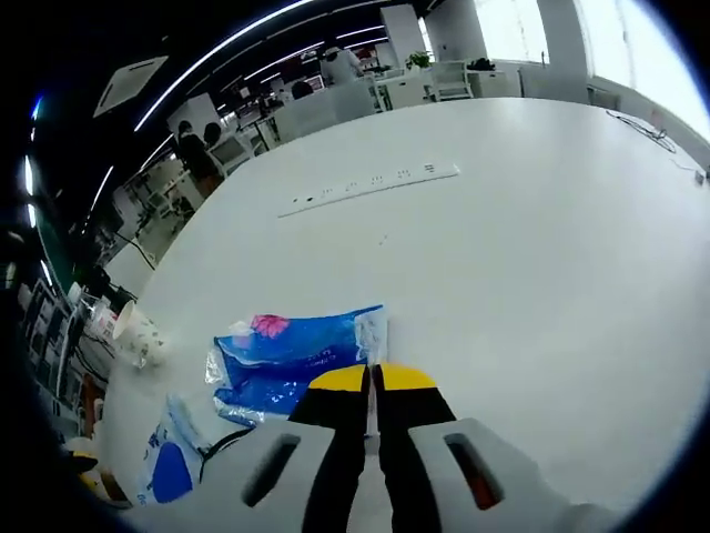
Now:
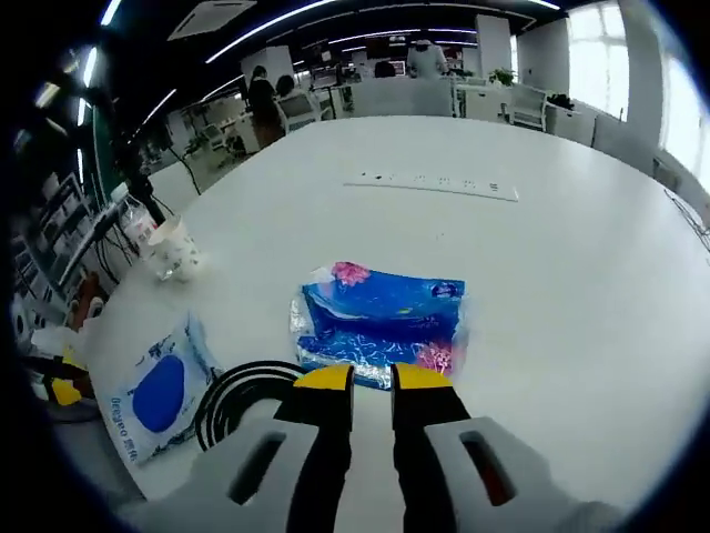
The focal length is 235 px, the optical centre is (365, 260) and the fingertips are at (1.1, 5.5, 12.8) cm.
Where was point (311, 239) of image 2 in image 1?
[259, 285]
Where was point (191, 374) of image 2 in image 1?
[188, 456]
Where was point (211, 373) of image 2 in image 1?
[200, 452]
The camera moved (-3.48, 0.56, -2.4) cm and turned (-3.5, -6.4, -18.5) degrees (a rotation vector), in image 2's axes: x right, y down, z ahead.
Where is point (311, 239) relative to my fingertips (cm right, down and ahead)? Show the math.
In image 1: (259, 285)
Lens distortion: too large to triangulate
Depth ≈ 31.5 cm
Right of the camera ≈ -7.4 cm
Down from the camera ≈ -2.9 cm
From the fingertips = (right, down, depth) - fingertips = (-7.4, -2.9, 31.5) - (1.1, 5.5, 12.8) = (-8.5, -8.4, 18.7) cm
Between the fingers? no
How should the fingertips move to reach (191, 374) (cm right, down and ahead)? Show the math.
In image 1: (188, 456)
Lens distortion: too large to triangulate
Depth ≈ 16.8 cm
Right of the camera ≈ -17.7 cm
Down from the camera ≈ 11.6 cm
From the fingertips = (right, down, depth) - fingertips = (-17.7, 11.6, 16.8) - (1.1, 5.5, 12.8) = (-18.8, 6.1, 4.0) cm
Between the fingers? no
